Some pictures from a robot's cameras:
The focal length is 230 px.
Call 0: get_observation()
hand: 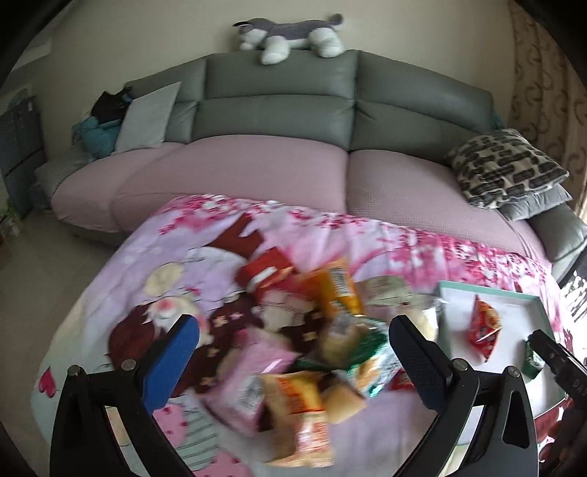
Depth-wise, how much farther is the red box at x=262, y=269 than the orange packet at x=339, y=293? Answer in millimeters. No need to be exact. 43 millimeters.
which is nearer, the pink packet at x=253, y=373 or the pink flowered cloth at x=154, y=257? The pink packet.
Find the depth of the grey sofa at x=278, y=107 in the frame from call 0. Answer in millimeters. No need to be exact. 841 millimeters.
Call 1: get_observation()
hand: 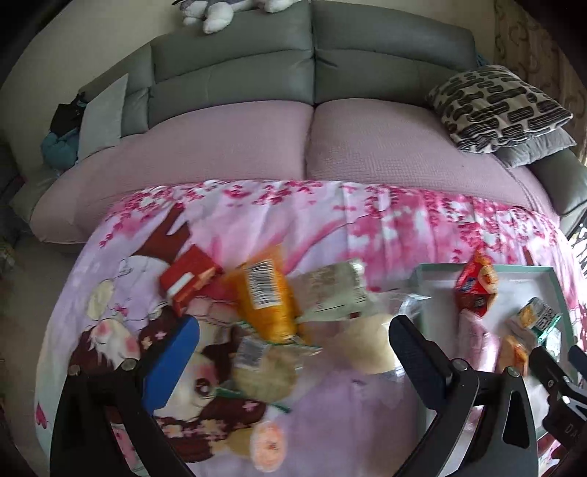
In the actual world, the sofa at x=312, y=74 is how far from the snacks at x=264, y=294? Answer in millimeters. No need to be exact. 873 millimeters.
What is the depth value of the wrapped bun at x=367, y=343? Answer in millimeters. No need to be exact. 149 millimeters.
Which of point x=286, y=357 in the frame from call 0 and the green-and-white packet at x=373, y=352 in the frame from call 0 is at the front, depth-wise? The green-and-white packet at x=373, y=352 in the frame from call 0.
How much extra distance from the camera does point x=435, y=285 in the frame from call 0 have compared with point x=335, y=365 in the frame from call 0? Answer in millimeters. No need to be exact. 96 millimeters.
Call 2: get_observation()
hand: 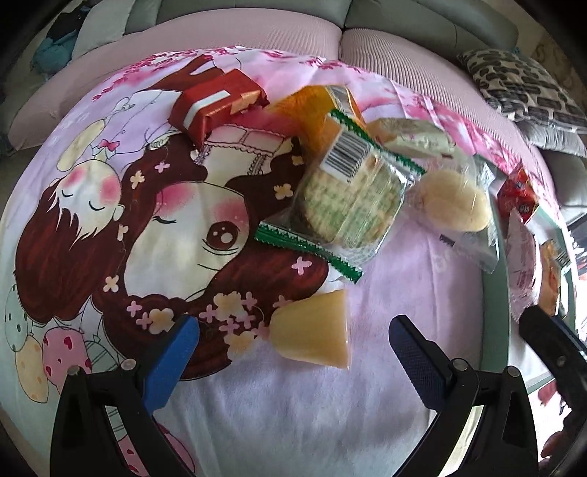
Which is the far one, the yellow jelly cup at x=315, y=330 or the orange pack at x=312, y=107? The orange pack.
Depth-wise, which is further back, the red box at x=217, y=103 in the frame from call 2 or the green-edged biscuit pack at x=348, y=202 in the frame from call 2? The red box.
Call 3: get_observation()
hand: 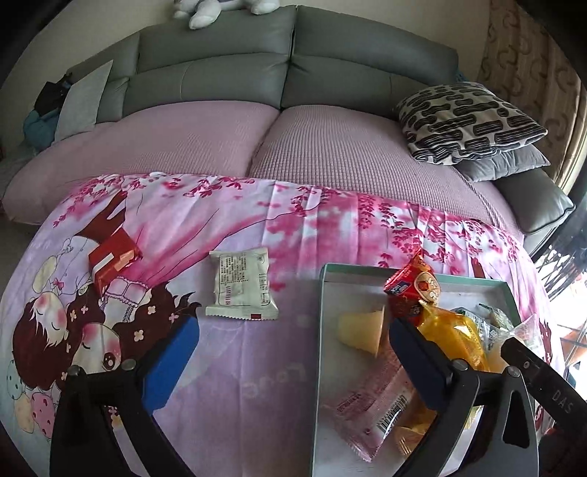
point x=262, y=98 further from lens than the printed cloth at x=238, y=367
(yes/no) Yes.
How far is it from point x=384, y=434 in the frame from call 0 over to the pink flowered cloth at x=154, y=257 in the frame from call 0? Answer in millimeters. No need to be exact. 398 millimeters.
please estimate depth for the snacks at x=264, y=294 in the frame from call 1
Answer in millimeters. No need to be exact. 186 millimeters.
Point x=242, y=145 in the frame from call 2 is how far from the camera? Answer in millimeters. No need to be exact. 152 millimeters.
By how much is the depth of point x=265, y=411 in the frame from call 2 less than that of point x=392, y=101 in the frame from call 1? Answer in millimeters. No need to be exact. 540 millimeters.
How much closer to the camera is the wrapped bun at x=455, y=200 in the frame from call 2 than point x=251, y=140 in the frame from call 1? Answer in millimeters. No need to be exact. 366 millimeters.
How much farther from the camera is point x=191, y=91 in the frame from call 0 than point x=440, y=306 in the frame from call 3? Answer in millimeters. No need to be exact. 678 millimeters.
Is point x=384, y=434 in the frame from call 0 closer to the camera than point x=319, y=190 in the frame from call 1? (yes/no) Yes.
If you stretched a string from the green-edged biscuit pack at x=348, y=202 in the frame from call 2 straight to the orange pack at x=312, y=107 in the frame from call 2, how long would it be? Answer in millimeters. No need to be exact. 75 millimeters.
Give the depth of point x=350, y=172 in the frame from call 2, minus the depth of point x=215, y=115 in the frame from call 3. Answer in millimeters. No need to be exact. -464 millimeters.
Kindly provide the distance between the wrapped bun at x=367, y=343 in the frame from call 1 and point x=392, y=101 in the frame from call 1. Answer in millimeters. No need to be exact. 852 millimeters.
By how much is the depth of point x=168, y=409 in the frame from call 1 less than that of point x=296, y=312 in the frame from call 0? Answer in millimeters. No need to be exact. 116 millimeters.
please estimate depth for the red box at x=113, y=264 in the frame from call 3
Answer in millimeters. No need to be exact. 193 millimeters.
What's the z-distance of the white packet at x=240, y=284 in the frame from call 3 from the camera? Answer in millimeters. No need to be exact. 204 millimeters.
